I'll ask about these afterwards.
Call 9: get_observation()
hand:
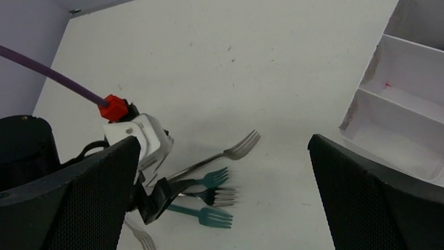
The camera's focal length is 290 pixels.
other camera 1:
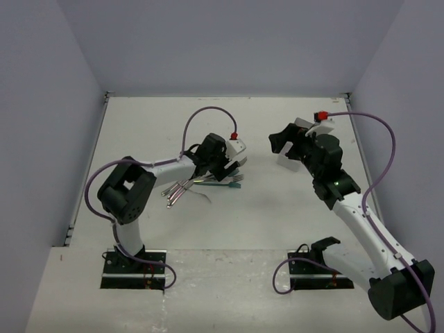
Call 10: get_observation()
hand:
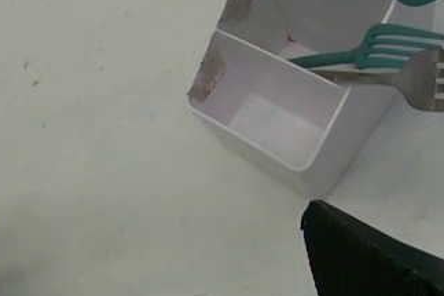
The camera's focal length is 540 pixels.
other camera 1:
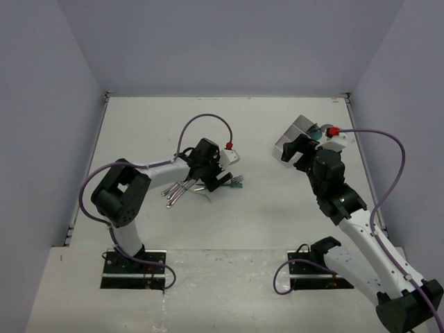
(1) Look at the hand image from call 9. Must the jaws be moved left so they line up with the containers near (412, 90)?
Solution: No
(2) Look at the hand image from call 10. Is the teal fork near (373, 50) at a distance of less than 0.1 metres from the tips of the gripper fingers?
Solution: No
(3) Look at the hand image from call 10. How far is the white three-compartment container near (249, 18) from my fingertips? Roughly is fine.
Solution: The gap from the gripper tips to the white three-compartment container near (249, 18) is around 0.24 metres.
